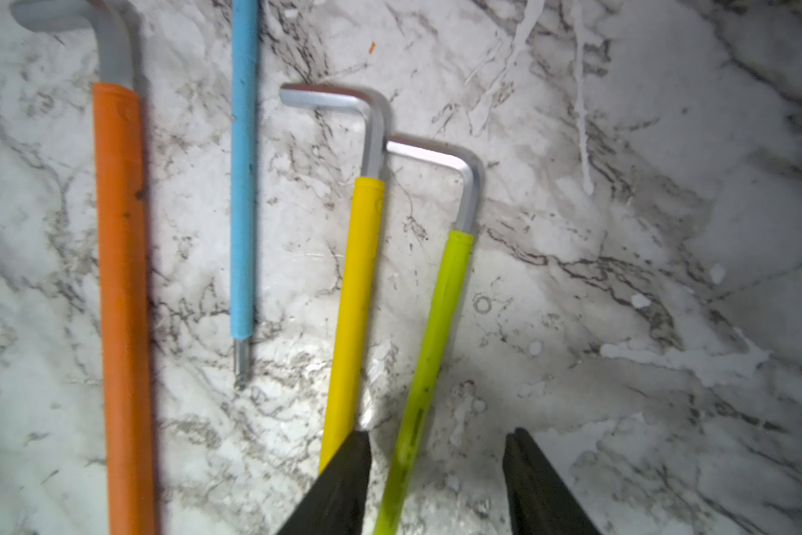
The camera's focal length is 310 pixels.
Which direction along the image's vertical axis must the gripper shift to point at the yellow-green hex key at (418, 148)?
up
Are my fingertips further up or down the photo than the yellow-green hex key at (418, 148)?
down
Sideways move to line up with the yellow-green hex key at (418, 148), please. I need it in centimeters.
0.7 cm left
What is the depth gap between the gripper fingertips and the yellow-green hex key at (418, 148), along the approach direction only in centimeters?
approximately 4.4 cm
